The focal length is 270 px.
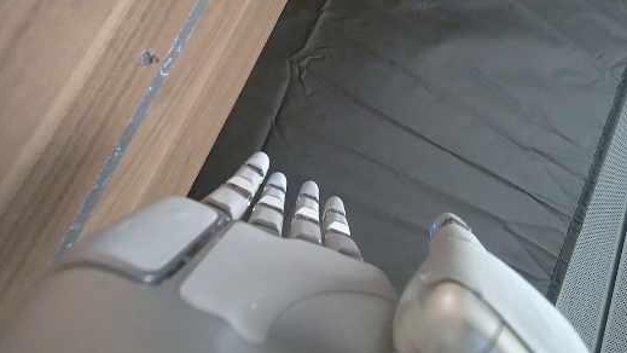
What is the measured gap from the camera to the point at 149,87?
0.250 meters

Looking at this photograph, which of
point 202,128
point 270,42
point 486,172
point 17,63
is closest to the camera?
point 17,63

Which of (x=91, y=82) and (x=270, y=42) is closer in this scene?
(x=91, y=82)

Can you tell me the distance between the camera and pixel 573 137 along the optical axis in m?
0.617

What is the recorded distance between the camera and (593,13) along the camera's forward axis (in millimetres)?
633

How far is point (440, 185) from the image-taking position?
567mm

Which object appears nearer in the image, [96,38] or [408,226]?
[96,38]

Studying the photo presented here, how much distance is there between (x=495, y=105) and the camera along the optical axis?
591 mm

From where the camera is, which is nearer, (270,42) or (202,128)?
(202,128)

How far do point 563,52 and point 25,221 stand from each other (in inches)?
37.62

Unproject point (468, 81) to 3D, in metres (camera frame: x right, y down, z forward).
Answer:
(0.349, -0.196, 0.584)

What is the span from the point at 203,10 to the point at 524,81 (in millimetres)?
690

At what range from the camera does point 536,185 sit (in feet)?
1.971

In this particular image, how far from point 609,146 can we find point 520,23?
1.213 ft

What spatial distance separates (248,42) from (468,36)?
1.595 ft

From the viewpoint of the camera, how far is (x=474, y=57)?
0.588 meters

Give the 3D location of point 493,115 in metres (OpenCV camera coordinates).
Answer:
(0.413, -0.128, 0.590)

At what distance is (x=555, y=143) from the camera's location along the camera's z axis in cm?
61.0

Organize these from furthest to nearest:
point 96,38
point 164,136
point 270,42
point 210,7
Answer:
point 270,42
point 164,136
point 210,7
point 96,38

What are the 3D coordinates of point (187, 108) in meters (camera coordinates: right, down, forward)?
(-0.151, -0.076, 0.337)

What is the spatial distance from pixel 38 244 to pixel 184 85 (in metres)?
0.179

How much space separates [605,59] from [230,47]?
2.940 feet

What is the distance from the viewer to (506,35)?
59.9 cm
